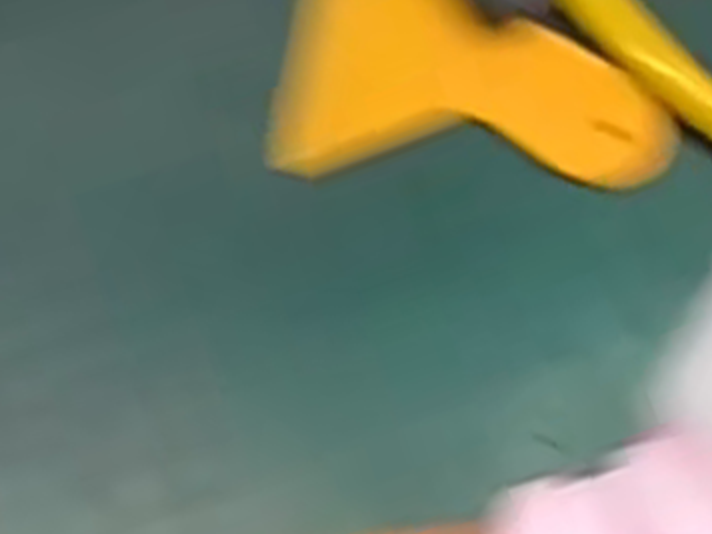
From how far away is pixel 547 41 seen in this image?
442mm

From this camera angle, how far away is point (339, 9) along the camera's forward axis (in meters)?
0.444

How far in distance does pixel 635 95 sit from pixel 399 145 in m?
0.068

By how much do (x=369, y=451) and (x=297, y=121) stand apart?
0.097 metres

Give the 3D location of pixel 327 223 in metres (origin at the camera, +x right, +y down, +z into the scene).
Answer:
(-0.008, -0.012, 0.423)

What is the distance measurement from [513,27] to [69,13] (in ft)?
0.429

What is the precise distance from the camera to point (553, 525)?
200 millimetres

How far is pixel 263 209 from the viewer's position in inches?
16.70

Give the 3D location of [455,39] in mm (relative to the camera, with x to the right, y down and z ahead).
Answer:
(28, -65, 441)

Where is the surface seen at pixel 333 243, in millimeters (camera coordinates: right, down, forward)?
(-6, -7, 420)

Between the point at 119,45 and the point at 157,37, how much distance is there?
0.037 feet

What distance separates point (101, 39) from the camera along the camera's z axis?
1.470 ft

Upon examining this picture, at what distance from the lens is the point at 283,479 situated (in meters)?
0.397

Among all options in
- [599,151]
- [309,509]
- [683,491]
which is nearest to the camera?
[683,491]

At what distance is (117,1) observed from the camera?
45.3 cm

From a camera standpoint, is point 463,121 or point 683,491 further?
point 463,121

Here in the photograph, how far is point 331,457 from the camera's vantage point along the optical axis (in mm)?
398

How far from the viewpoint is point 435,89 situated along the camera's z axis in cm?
43.6

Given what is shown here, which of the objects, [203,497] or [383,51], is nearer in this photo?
[203,497]

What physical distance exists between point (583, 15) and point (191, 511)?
17.9 cm

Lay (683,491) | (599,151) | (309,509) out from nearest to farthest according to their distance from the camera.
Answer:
(683,491) < (309,509) < (599,151)

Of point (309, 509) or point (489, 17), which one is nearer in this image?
point (309, 509)

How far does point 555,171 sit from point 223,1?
0.109 meters
